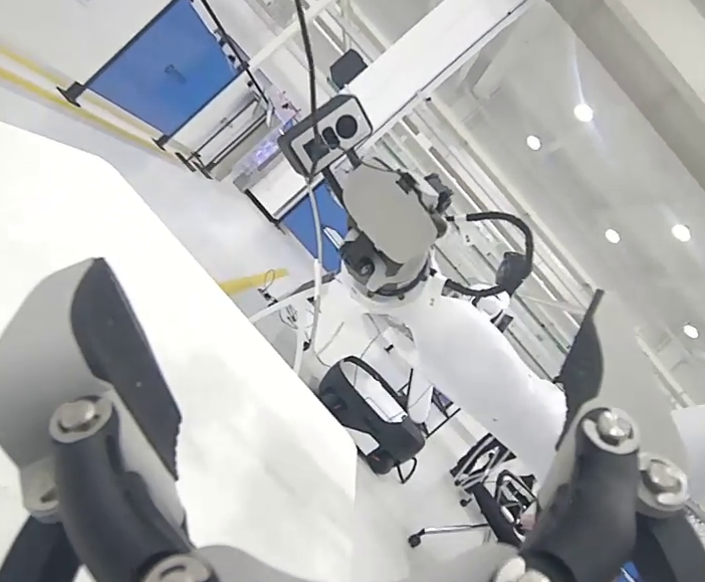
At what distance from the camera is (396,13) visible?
208.24 inches

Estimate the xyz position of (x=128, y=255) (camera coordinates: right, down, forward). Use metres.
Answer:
(-0.262, -0.041, 0.556)

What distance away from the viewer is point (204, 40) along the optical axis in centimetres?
365.5

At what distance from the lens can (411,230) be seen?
255 millimetres

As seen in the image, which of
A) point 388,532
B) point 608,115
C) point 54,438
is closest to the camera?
point 54,438

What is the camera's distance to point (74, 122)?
2982 mm

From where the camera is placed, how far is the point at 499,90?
18.350 ft

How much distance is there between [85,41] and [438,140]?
13.463 ft

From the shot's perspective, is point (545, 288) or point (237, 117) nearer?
point (237, 117)

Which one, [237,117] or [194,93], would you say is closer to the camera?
[194,93]

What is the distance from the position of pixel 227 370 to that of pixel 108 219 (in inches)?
9.38

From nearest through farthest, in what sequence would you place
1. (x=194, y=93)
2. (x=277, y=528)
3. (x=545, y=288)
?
(x=277, y=528), (x=194, y=93), (x=545, y=288)

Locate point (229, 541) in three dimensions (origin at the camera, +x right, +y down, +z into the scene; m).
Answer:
(-0.089, 0.181, 0.350)

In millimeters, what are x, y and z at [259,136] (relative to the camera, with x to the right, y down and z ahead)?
(-1012, -1693, 5181)

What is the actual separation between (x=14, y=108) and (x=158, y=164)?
1.566 m

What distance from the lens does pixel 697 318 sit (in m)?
5.181

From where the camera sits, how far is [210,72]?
403.8 cm

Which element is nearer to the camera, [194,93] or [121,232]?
[121,232]

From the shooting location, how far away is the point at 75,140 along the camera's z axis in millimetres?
2782

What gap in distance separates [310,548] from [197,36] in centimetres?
397.5

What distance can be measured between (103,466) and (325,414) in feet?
2.244

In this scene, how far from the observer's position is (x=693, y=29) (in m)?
3.551

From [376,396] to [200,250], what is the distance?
4.846ft
